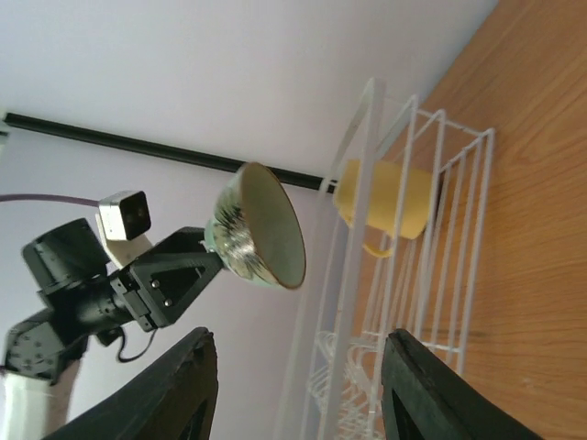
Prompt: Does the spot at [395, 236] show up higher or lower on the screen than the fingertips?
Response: Higher.

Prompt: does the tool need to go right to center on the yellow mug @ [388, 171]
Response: Yes.

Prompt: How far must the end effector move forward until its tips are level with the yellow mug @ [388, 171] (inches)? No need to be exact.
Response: 13

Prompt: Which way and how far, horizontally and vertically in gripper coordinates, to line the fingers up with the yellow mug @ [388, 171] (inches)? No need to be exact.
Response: 4 right, 3 down

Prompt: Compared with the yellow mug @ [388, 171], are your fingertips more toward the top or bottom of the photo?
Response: Bottom.

